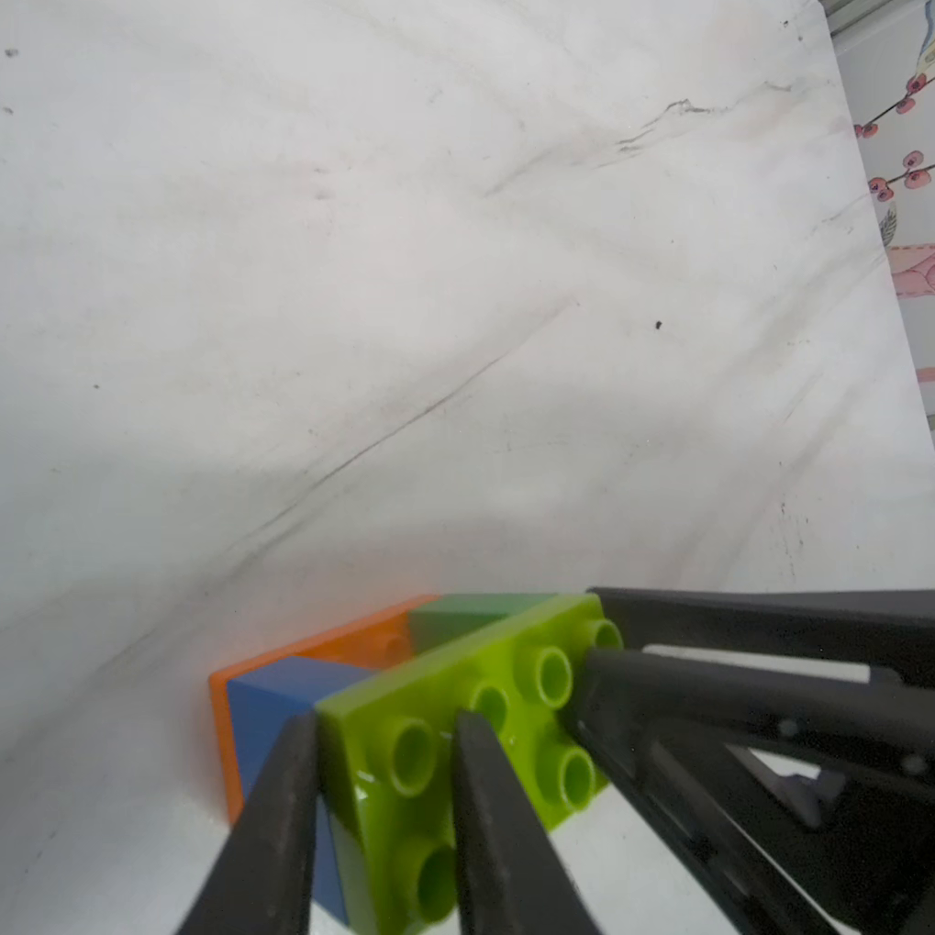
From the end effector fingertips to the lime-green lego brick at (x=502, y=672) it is 0.02 metres.
